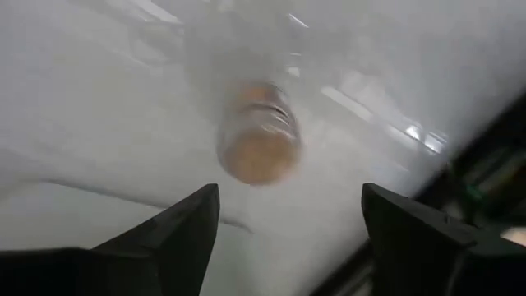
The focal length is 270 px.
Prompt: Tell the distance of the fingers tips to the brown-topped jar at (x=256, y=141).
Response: 31 millimeters.

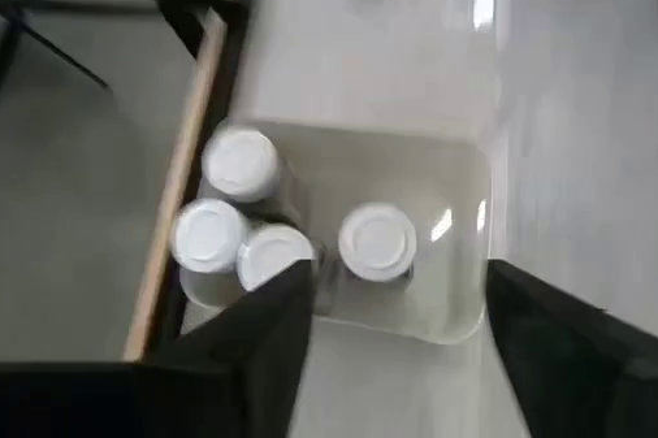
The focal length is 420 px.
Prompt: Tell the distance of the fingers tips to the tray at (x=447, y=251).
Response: 234 millimeters.

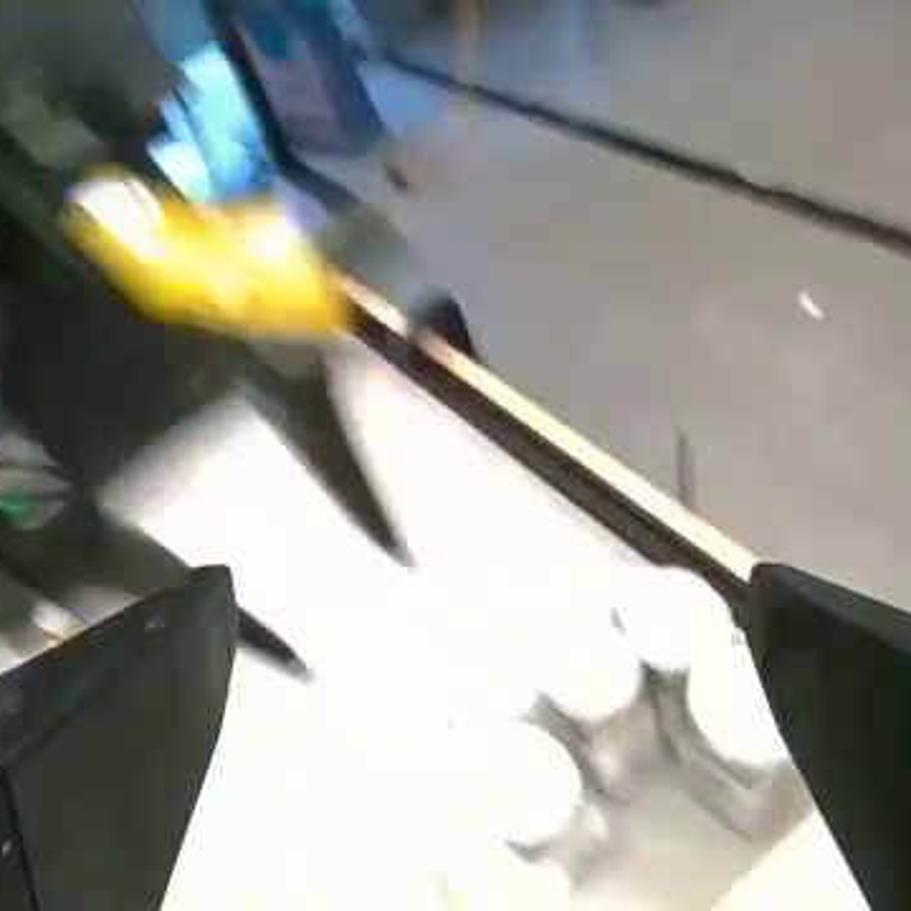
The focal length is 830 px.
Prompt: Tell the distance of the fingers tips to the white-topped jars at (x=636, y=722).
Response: 308 millimeters.

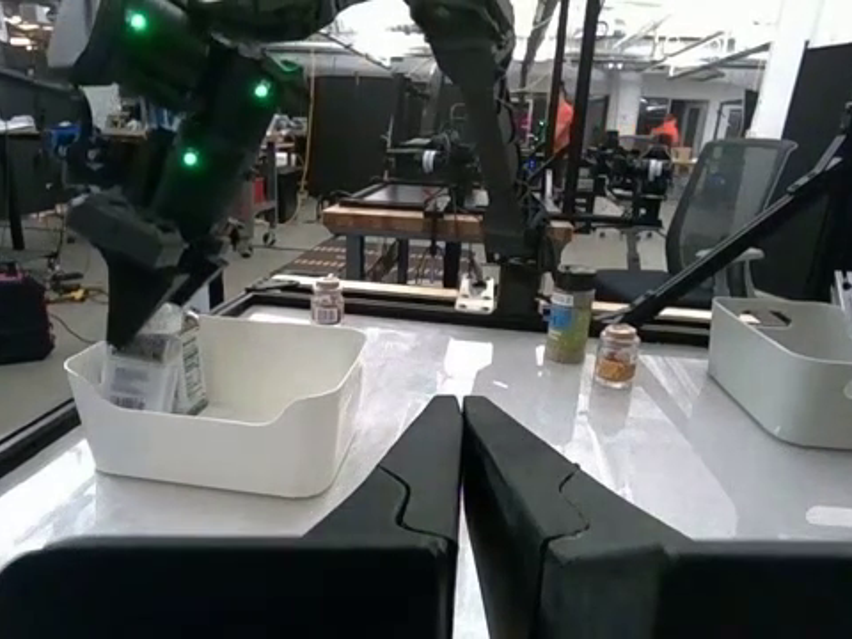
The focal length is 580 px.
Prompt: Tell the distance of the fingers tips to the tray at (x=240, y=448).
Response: 295 millimeters.

